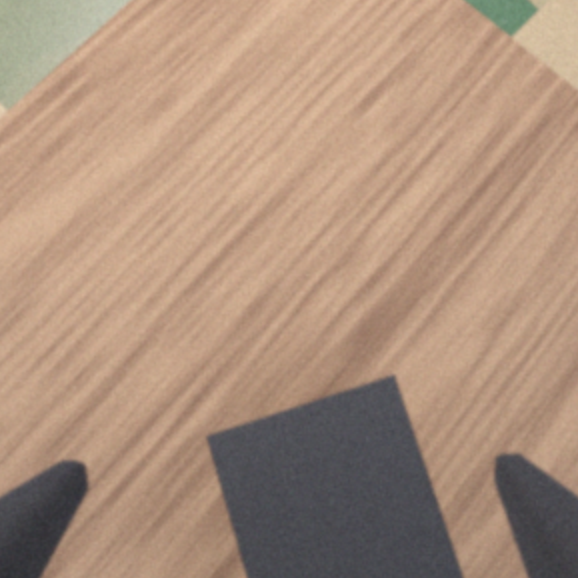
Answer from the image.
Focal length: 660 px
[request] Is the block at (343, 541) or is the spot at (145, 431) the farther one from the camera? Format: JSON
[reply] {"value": "spot at (145, 431)"}
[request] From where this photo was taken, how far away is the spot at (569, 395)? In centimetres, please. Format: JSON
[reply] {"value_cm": 27.0}
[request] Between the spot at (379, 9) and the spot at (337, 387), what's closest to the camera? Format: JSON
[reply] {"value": "spot at (337, 387)"}
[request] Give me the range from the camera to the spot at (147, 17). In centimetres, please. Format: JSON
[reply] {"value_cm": 30.8}
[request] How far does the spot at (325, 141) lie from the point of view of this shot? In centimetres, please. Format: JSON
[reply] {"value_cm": 29.5}
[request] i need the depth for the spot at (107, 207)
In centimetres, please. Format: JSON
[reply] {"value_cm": 28.7}
